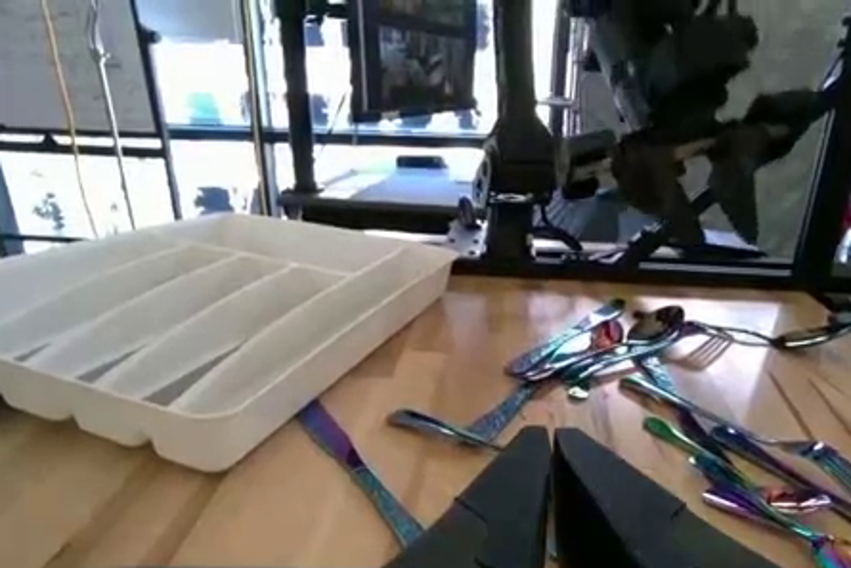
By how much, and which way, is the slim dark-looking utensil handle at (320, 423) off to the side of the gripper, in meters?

left: 0.134 m

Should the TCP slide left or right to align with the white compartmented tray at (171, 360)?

left

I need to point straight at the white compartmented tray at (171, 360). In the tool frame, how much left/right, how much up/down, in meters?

left: 0.239 m; down: 0.099 m

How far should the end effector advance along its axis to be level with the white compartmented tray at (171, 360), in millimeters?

~309 mm

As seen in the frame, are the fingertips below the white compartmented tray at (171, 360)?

yes

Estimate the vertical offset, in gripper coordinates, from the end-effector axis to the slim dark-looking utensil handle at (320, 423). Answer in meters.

down: 0.143 m

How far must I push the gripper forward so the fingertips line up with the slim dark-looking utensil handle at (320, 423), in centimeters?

~29.8 cm

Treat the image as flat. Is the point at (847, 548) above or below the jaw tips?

below

